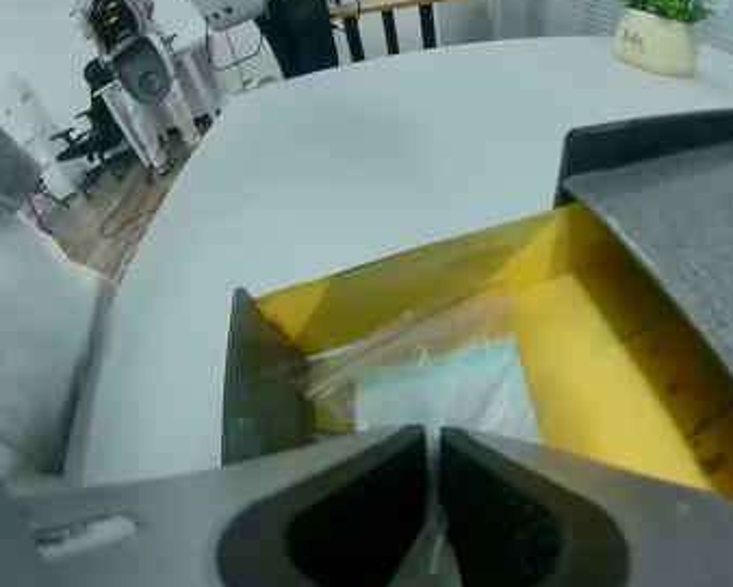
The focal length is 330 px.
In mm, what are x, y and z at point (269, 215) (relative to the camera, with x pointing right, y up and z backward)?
(-71, 55, -235)

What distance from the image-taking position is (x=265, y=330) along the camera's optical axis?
4.76 inches

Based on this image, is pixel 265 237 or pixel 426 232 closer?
pixel 426 232

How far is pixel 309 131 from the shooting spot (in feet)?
1.030

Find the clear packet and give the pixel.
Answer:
(447, 382)

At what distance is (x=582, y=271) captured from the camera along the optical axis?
0.132m

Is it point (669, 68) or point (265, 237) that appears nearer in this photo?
point (265, 237)

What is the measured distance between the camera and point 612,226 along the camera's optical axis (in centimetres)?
8.1

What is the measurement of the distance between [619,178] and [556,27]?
1.461 metres

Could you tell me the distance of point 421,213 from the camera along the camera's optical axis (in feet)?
0.644

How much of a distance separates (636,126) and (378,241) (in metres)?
0.142

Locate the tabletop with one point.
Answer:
[328,185]

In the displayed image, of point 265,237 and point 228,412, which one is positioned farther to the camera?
point 265,237

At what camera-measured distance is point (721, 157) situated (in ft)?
0.274

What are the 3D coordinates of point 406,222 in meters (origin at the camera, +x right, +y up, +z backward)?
(0.024, 0.044, -0.195)

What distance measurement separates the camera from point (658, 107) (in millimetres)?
223

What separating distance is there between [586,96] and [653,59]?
0.185 meters

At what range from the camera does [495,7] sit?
1.292 m

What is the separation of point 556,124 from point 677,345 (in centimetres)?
22.1
